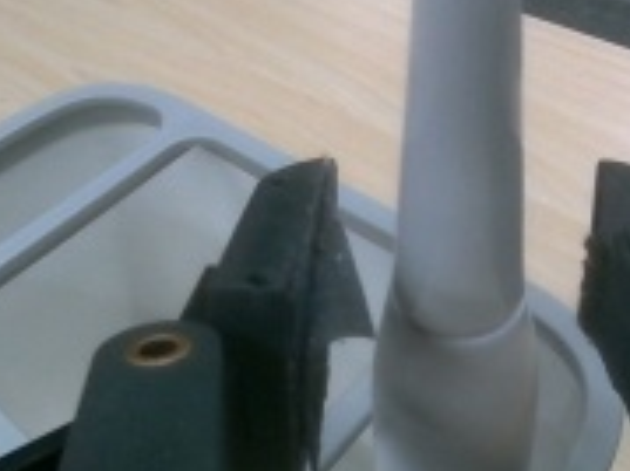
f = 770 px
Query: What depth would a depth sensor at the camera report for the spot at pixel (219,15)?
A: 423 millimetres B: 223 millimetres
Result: A
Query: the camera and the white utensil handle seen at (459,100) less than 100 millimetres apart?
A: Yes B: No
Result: A
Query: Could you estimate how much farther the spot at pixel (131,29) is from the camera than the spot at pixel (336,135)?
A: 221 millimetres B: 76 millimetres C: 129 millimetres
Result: B
